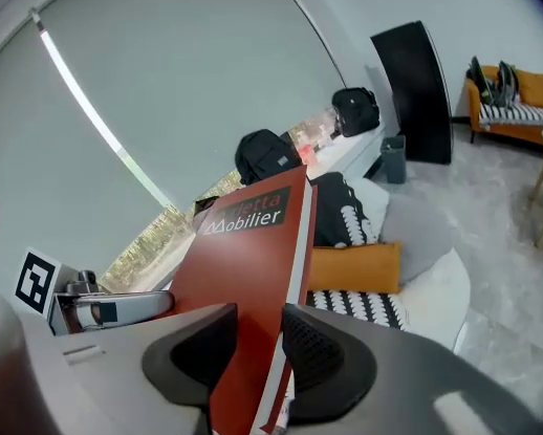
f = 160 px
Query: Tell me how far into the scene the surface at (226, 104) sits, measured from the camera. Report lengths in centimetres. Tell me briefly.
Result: 74.3 centimeters from the camera.
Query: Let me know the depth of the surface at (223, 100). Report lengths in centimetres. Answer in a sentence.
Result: It's about 72.8 centimeters away.
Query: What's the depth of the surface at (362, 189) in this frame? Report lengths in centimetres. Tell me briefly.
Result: 53.4 centimeters, roughly.
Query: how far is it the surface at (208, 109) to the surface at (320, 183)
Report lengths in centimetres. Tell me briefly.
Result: About 67.9 centimeters, straight-line.
